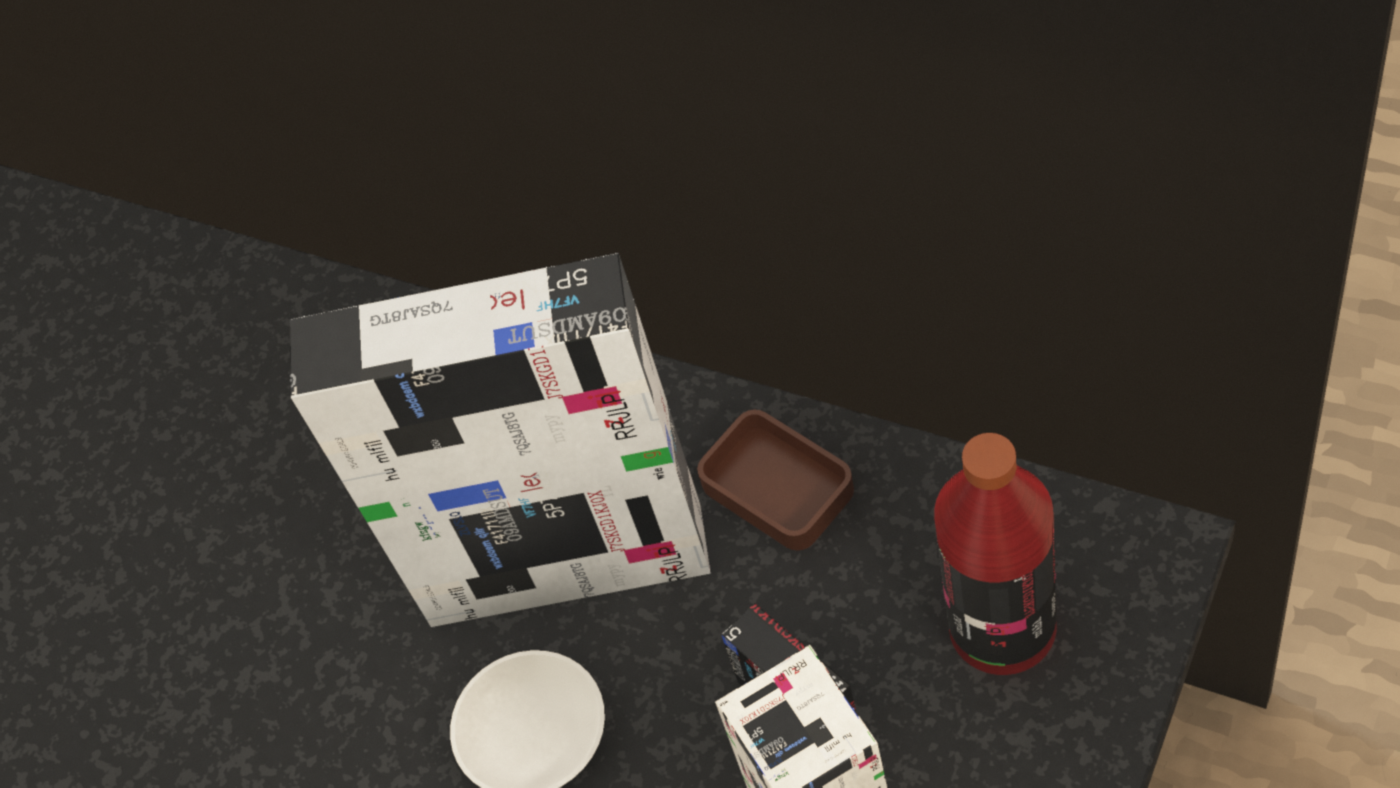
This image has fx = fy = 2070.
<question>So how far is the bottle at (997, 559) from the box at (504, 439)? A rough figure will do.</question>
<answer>0.3 meters</answer>
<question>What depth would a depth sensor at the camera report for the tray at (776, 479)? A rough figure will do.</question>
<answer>1.4 meters</answer>
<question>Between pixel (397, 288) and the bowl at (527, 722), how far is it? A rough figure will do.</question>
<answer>0.4 meters</answer>
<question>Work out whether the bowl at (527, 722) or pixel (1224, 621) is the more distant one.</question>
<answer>pixel (1224, 621)</answer>
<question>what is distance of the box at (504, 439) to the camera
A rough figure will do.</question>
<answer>1.2 meters</answer>
